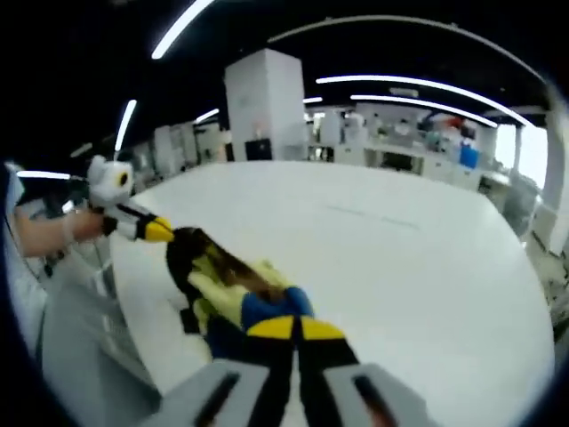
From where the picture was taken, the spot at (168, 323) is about 23 centimeters away.
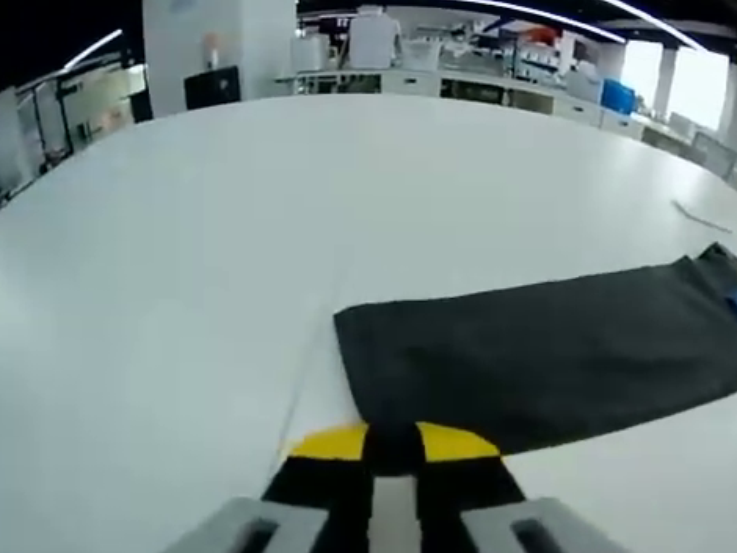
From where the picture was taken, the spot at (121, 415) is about 12 centimeters away.
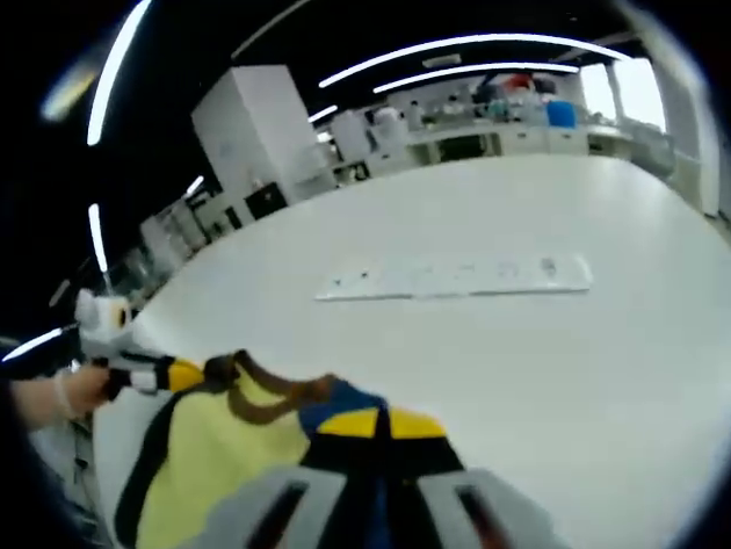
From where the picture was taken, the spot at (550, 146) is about 128 centimeters away.
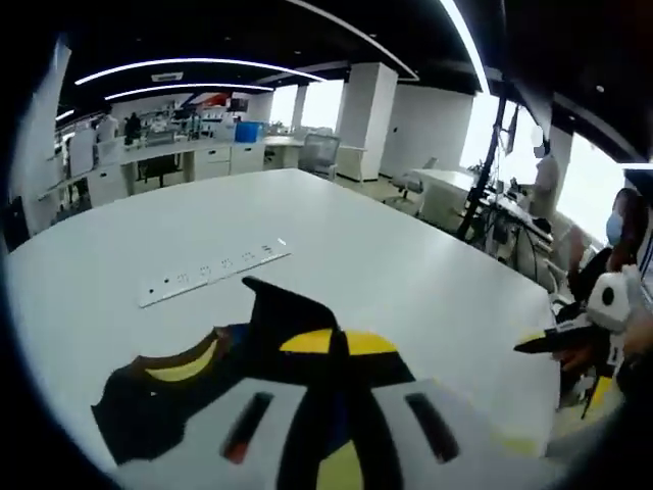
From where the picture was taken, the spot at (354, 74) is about 352 centimeters away.
